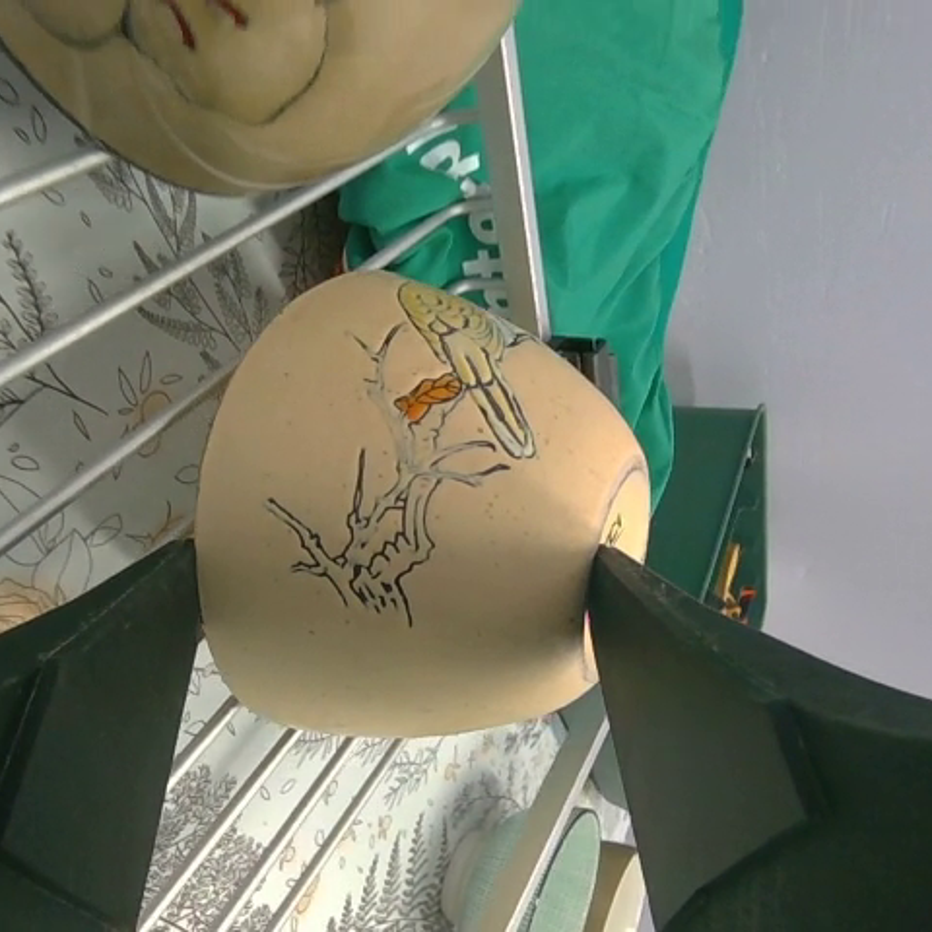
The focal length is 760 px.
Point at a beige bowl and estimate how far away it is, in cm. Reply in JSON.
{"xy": [418, 480], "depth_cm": 13.3}
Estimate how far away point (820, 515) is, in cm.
61.6
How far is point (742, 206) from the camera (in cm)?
43.5
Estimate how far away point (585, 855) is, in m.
0.428
